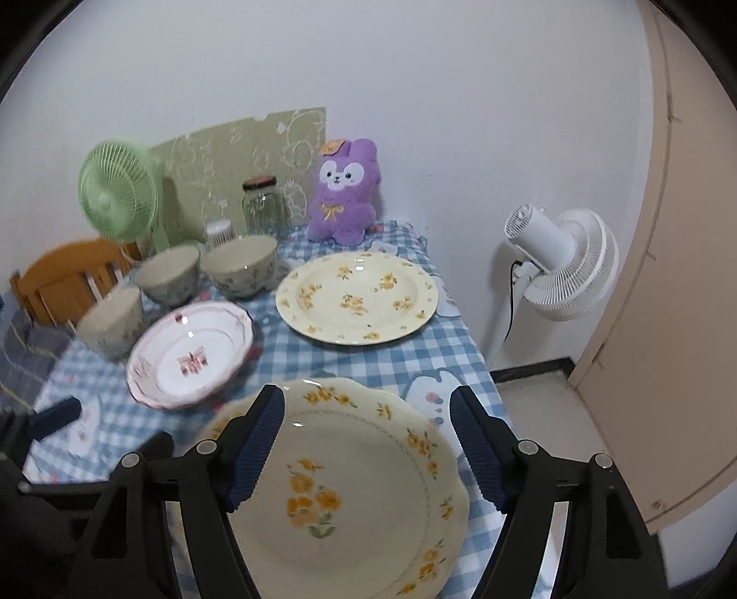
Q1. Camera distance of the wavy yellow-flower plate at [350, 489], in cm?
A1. 18.8 cm.

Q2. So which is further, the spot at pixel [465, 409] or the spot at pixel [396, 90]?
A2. The spot at pixel [396, 90].

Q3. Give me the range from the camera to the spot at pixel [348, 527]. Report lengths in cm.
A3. 16.2 cm.

